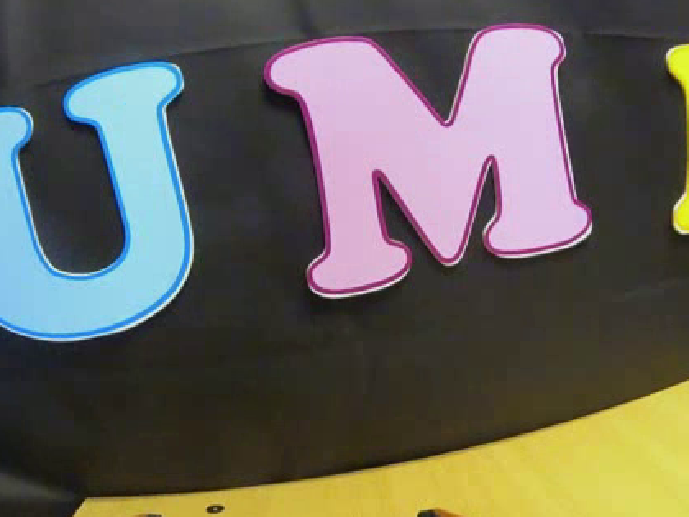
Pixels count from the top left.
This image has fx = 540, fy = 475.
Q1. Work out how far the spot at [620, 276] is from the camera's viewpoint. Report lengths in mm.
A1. Roughly 647 millimetres.

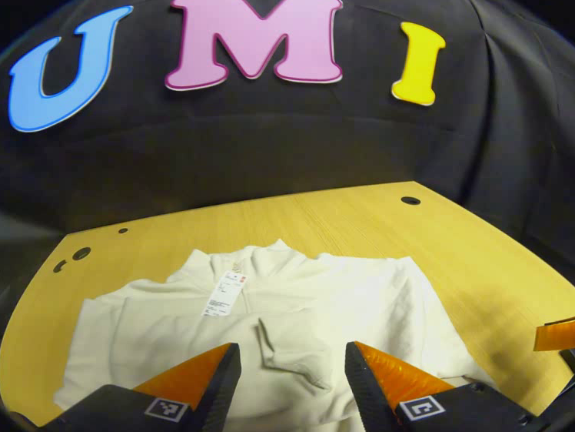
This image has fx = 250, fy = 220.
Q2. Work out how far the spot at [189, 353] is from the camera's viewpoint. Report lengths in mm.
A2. Roughly 236 millimetres.

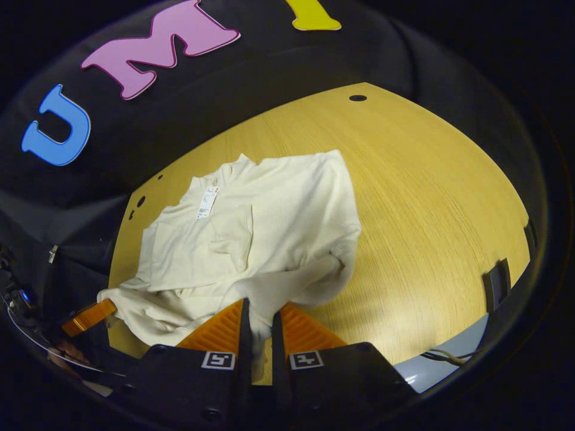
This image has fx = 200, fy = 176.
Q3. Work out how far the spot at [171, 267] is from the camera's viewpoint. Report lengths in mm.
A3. Roughly 329 millimetres.

